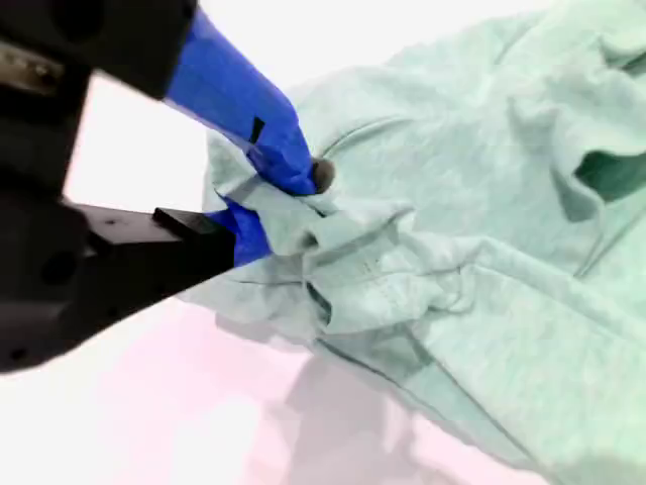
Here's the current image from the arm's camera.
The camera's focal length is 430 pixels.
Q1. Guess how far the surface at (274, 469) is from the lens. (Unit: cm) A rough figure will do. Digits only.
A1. 15

